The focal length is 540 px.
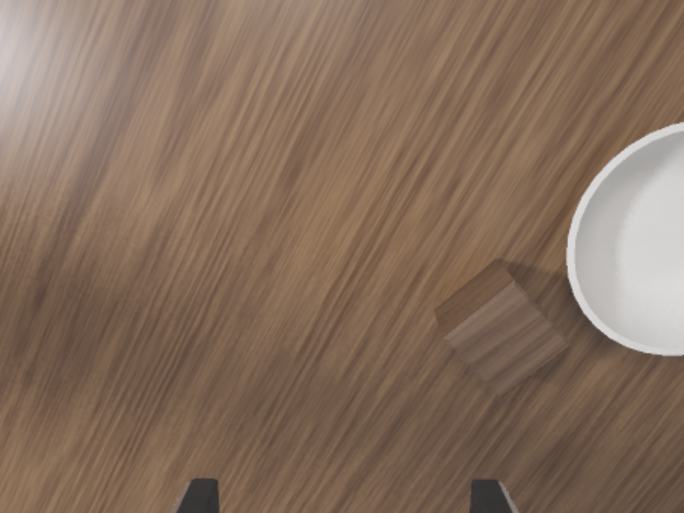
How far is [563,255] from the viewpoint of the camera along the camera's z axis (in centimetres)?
24.8

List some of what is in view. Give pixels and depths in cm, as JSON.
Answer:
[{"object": "cube", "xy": [499, 329], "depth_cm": 21.9}]

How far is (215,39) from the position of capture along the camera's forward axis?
0.768ft

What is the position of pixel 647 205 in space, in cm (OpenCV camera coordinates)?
(13.3, -2.2, 23.6)

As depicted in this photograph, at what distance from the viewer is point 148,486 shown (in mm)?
291

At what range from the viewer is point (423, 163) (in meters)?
0.24

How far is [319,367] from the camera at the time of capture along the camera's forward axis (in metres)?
0.27

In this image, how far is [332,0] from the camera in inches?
8.97

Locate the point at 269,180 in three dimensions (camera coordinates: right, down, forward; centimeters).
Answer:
(-3.2, -3.4, 24.7)

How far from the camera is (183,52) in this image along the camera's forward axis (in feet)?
0.78

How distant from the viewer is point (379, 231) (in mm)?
250
